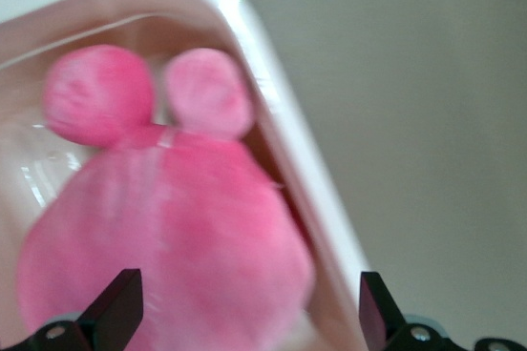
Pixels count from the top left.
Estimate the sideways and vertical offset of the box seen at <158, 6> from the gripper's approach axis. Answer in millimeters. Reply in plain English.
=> In the gripper's frame, pointing the fingers straight at the box seen at <158, 6> calls for a shift of 60 millimeters to the left and 136 millimeters up.
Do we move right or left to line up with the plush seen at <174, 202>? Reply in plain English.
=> The plush seen at <174, 202> lies to the gripper's left.
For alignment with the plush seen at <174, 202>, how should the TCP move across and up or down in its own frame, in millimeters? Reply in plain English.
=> The sideways and vertical offset from the gripper's axis to the plush seen at <174, 202> is 43 millimeters to the left and 27 millimeters up.
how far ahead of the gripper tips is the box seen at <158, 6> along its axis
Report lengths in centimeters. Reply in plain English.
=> In the pointing direction, the distance still to close between the jaws and the box seen at <158, 6> is 7.1 centimeters.
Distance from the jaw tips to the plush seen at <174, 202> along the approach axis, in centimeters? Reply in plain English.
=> Along where the gripper points, the separation between its tips and the plush seen at <174, 202> is 3.1 centimeters.
